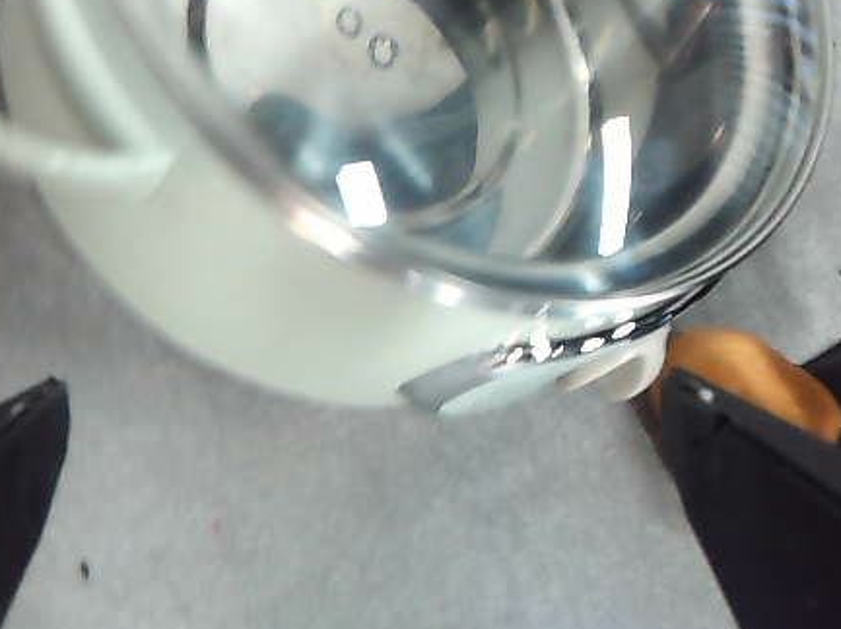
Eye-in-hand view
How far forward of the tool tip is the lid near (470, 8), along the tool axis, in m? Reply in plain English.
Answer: The lid near (470, 8) lies ahead of the gripper tips, along the gripper axis, by 0.269 meters.
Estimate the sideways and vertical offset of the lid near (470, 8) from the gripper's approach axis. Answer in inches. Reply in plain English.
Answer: Aligning the claw with the lid near (470, 8) in gripper coordinates takes 1.8 inches right and 1.0 inches up.
